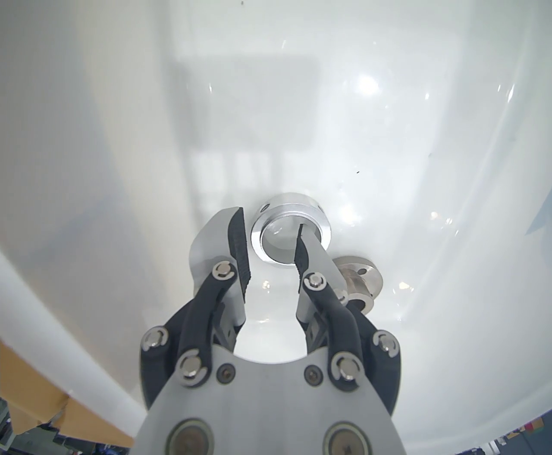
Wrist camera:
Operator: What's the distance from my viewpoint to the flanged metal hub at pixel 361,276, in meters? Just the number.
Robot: 0.148
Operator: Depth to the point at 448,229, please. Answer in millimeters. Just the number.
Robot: 141
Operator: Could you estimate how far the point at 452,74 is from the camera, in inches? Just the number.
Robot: 3.7
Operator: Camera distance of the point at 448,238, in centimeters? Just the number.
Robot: 14.5
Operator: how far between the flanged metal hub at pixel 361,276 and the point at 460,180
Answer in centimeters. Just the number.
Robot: 8.7
